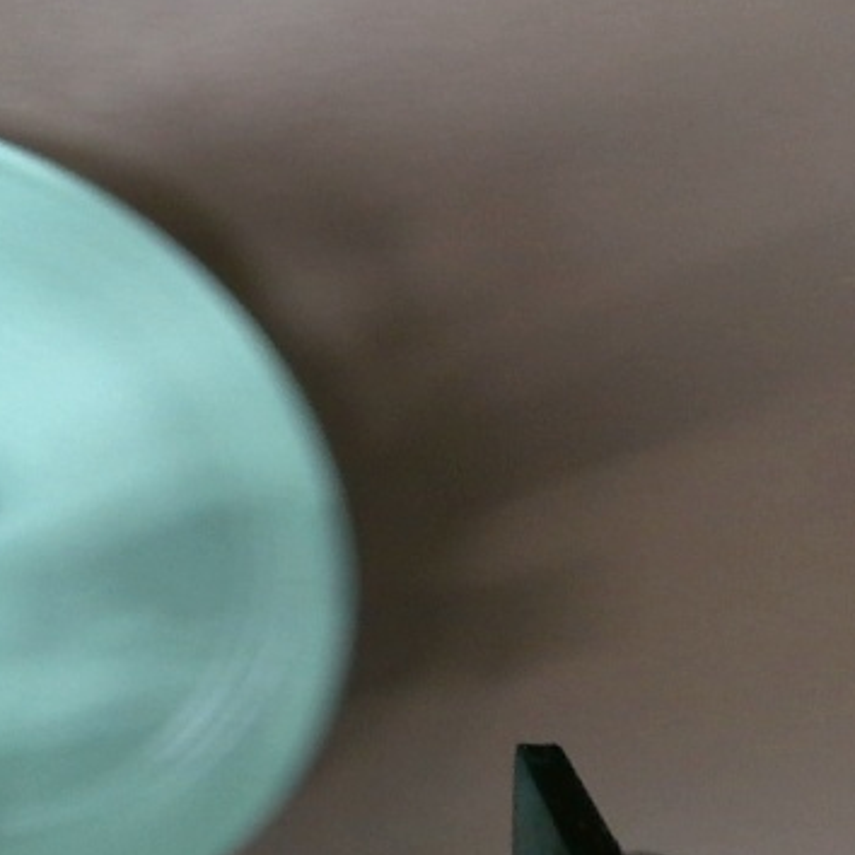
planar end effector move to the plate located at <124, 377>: Left by 0.027 meters; up by 0.066 meters
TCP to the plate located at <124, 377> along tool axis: 0.039 meters
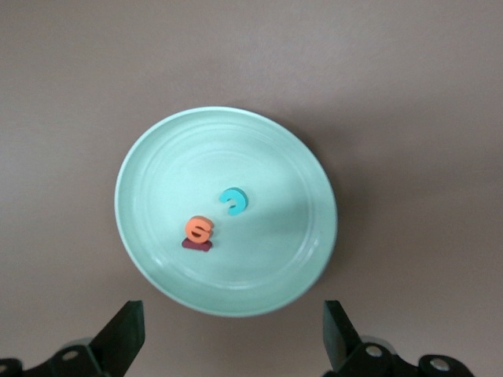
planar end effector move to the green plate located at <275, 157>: Right by 0.028 meters; up by 0.083 meters
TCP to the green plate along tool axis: 0.103 meters
